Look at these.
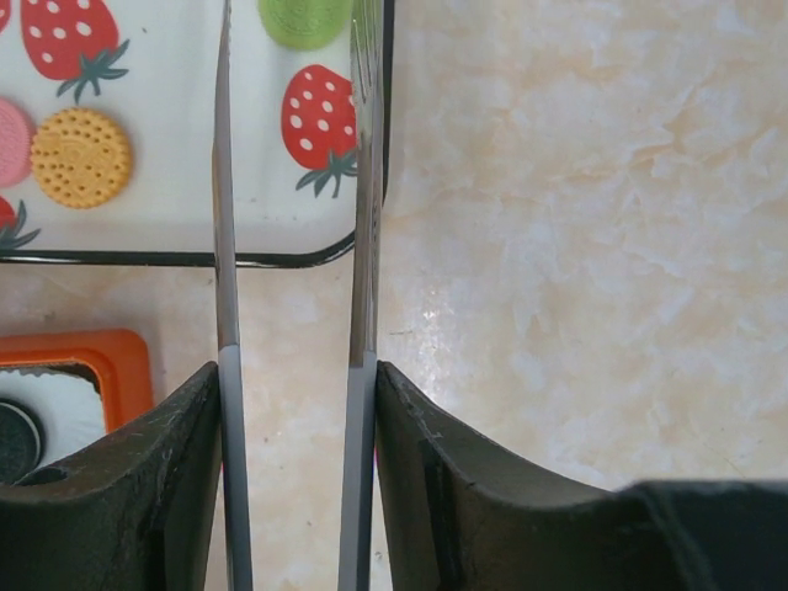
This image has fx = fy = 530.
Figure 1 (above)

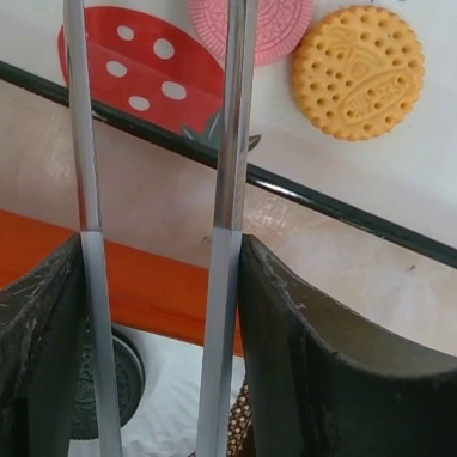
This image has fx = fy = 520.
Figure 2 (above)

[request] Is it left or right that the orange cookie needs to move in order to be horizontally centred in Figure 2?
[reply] left
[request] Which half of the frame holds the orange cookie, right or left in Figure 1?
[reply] left
